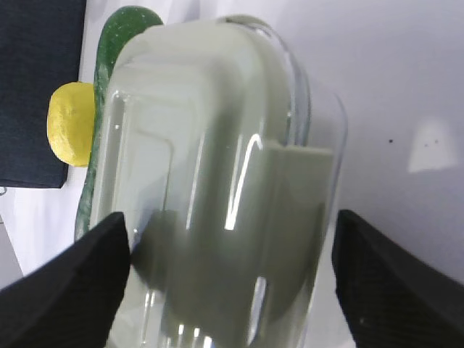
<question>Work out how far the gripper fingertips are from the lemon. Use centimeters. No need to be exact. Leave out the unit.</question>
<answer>20</answer>
